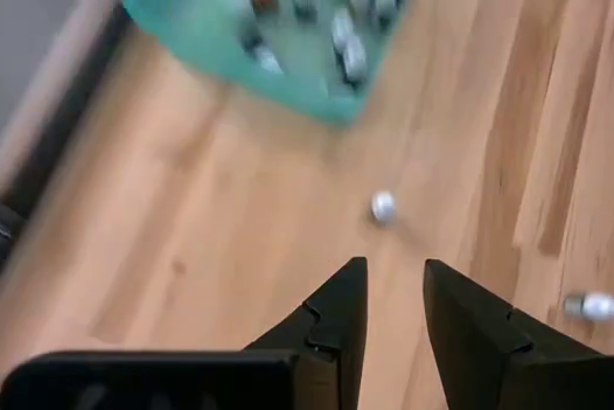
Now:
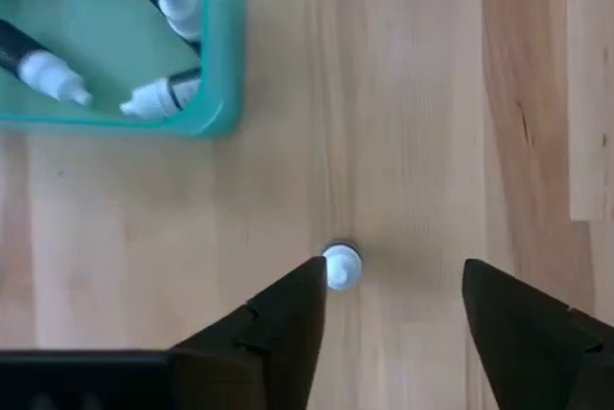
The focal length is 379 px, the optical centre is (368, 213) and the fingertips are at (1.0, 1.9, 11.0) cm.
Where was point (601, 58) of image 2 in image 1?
[550, 165]
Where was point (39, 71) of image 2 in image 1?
[264, 54]
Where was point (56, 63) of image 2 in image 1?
[272, 55]
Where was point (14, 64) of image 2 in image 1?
[251, 46]
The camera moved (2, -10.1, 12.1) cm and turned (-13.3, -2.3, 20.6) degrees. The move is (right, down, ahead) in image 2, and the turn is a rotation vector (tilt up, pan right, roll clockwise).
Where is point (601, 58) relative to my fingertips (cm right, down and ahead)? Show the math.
Same point in image 1: (550, 165)
Lens distortion: small
Without the rotation = (550, 165) rotated by (13.3, 2.3, -20.6) degrees = (536, -1)
Parallax in x = 536 - 601 = -65 px
Pixels from centre = 536 - 368 = 168 px
Depth = (focal length * move right - pixels from centre * move ahead) / parallax = (379 * 2 - 168 * 12.1) / (-65) = (758 - 2032.8) / (-65) = -1274.8 / (-65) = 19.6 cm
Right of the camera ~ 12.3 cm
Down from the camera ~ -8.0 cm
From the fingertips = (right, down, depth) - fingertips = (12.3, -8.0, 19.6) - (1.0, 1.9, 11.0) = (11.3, -9.9, 8.6) cm
Is that point where the fingertips would close? no
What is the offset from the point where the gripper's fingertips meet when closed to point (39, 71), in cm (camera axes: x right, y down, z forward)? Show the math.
Same point in image 1: (264, 54)
Lens distortion: small
Without the rotation = (264, 54) rotated by (13.3, 2.3, -20.6) degrees = (197, -5)
Parallax in x = 197 - 39 = 158 px
Pixels from centre = 197 - 368 = -171 px
Depth = (focal length * move right - pixels from centre * move ahead) / parallax = (379 * 2 - (-171) * 12.1) / 158 = (758 - (-2069.1)) / 158 = 2827.1 / 158 = 17.9 cm
Right of the camera ~ -15.8 cm
Down from the camera ~ -6.8 cm
From the fingertips = (right, down, depth) - fingertips = (-15.8, -6.8, 17.9) - (1.0, 1.9, 11.0) = (-16.8, -8.7, 6.9) cm
Is that point where the fingertips would close? no
